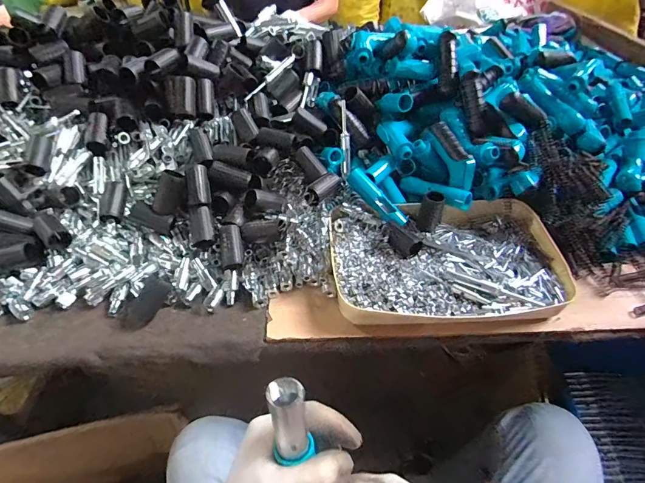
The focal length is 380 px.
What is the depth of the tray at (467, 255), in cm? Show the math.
Edge pixels: (331, 270), (567, 264)
True size ≈ 36.4 cm
Size in the image = √((567 − 331)² + (270 − 264)²) = 236 px
Depth = focal length × true size ÷ size in the image = 380 × 36.4 ÷ 236 = 58.6 cm
